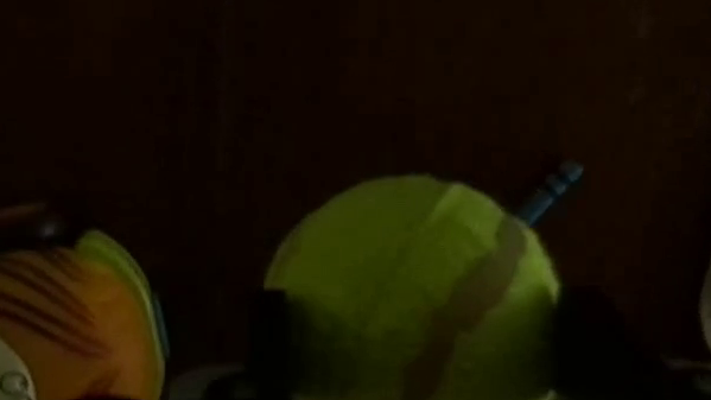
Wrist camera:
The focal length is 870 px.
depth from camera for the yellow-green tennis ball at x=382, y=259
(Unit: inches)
6.5
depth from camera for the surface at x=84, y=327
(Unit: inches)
10.5
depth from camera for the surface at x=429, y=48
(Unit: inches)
12.7
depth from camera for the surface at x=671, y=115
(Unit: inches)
13.4
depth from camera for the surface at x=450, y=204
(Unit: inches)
6.7
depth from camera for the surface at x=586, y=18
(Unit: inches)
13.0
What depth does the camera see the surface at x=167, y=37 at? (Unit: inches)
12.1
